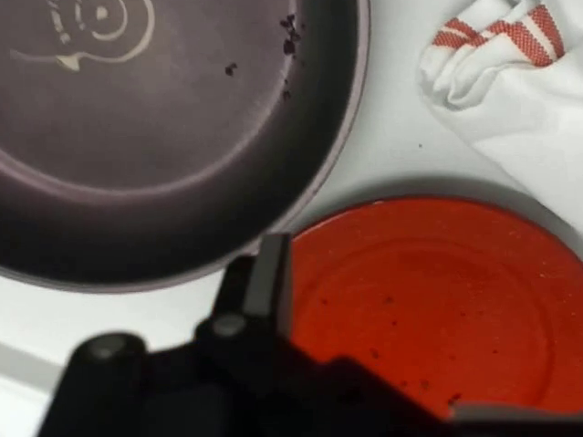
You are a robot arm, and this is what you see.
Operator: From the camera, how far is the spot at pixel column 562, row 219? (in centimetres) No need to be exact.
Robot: 42 cm
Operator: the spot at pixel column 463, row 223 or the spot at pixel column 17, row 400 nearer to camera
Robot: the spot at pixel column 463, row 223
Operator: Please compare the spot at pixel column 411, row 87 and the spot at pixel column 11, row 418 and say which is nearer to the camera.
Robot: the spot at pixel column 411, row 87
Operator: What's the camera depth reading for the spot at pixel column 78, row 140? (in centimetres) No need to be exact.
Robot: 43 cm
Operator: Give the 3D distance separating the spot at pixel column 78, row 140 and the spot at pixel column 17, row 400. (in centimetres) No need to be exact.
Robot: 22 cm
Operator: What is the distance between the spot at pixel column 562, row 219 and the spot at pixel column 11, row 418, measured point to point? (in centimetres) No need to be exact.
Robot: 43 cm
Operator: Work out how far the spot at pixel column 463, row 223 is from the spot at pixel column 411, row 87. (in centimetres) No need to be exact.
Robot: 9 cm
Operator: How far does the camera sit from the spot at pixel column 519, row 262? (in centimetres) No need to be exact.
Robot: 42 cm
